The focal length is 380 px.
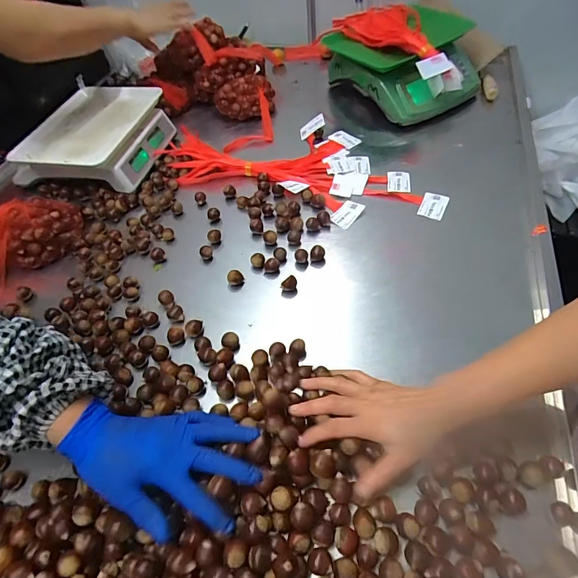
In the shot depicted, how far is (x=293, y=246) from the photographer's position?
2.035 feet

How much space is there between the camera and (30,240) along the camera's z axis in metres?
0.606

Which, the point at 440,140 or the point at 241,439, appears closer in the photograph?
the point at 241,439

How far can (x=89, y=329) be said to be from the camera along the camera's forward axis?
1.753 ft

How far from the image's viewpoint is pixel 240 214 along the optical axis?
2.237ft

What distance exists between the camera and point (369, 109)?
0.839m

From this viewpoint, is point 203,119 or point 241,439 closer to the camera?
point 241,439

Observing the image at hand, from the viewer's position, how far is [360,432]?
391 millimetres

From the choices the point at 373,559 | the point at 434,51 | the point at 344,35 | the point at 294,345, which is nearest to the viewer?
the point at 373,559

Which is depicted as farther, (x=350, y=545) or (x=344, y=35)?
(x=344, y=35)

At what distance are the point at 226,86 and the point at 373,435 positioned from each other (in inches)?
29.50

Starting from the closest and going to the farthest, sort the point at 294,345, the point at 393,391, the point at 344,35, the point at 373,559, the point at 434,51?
1. the point at 373,559
2. the point at 393,391
3. the point at 294,345
4. the point at 434,51
5. the point at 344,35

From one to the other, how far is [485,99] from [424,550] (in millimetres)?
865

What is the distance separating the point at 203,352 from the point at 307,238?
252 millimetres

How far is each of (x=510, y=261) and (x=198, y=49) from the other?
29.45 inches

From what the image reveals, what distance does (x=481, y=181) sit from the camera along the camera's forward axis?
0.776m

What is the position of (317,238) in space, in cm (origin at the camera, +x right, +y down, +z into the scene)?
(4.8, -8.2, 62.4)

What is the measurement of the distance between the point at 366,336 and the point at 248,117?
0.580 metres

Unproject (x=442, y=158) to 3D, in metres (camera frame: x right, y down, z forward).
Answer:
(0.325, -0.277, 0.803)

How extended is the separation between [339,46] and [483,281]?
57.9 cm

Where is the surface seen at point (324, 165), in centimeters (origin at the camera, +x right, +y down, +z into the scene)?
(6.9, -23.7, 73.0)

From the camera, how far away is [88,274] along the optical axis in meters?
0.607

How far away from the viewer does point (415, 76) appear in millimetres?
777
